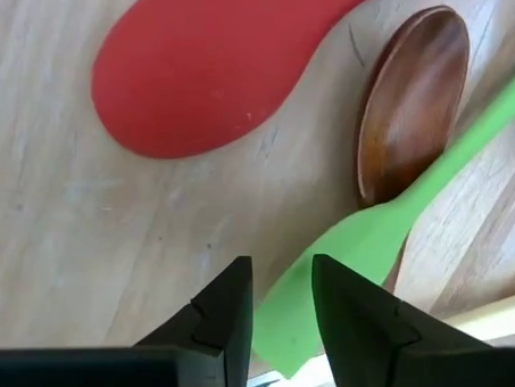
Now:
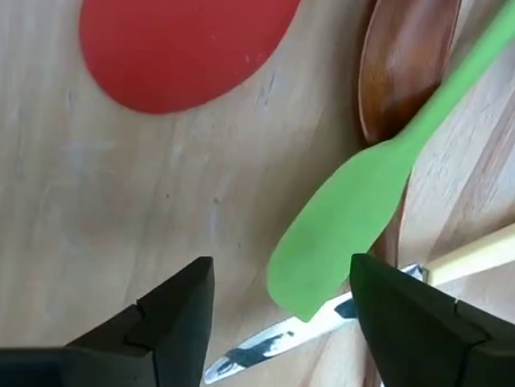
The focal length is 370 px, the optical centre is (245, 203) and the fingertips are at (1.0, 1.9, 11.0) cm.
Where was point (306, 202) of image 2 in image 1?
[298, 256]
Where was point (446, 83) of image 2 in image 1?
[448, 153]
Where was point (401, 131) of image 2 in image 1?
[401, 194]
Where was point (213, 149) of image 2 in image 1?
[209, 196]
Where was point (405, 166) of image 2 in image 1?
[403, 227]
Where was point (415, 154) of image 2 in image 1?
[415, 215]
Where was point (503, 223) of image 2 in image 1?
[507, 292]
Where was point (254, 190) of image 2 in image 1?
[247, 238]
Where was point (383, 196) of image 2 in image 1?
[379, 254]
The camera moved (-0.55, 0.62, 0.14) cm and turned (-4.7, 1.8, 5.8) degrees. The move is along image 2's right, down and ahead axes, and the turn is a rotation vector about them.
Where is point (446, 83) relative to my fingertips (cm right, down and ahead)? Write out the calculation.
Match in image 1: (448, 153)
Lens distortion: small
Without the rotation = (448, 153) rotated by (4.7, -1.8, -5.8) degrees = (429, 103)
Parallax in y = 103 - 83 = 20 px
Pixels from centre = 103 - 203 = -100 px
Depth = (focal length * move down - pixels from centre * move ahead) / parallax = (370 * 0.62 - (-100) * 0.14) / 20 = (229.4 - (-14)) / 20 = 243.4 / 20 = 12.2 cm
Right of the camera = (x - centre x) * depth / focal length = (446 - 245) * 12.2 / 370 = 6.6 cm
Down from the camera = (y - centre y) * depth / focal length = (83 - 203) * 12.2 / 370 = -4.0 cm
Offset = (right, down, depth) - fingertips = (6.6, -4.0, 12.2) - (1.0, 1.9, 11.0) = (5.6, -5.9, 1.2) cm
Between the fingers? no
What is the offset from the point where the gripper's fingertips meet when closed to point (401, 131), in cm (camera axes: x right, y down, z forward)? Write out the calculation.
Match in image 1: (401, 194)
Lens distortion: small
Without the rotation = (401, 194) rotated by (4.7, -1.8, -5.8) degrees = (385, 149)
Parallax in y = 149 - 131 = 18 px
Pixels from centre = 149 - 203 = -54 px
Depth = (focal length * move down - pixels from centre * move ahead) / parallax = (370 * 0.62 - (-54) * 0.14) / 18 = (229.4 - (-7.56)) / 18 = 236.96 / 18 = 13.2 cm
Right of the camera = (x - centre x) * depth / focal length = (401 - 245) * 13.2 / 370 = 5.6 cm
Down from the camera = (y - centre y) * depth / focal length = (131 - 203) * 13.2 / 370 = -2.6 cm
Offset = (right, down, depth) - fingertips = (5.6, -2.6, 13.2) - (1.0, 1.9, 11.0) = (4.6, -4.5, 2.2) cm
Between the fingers? no
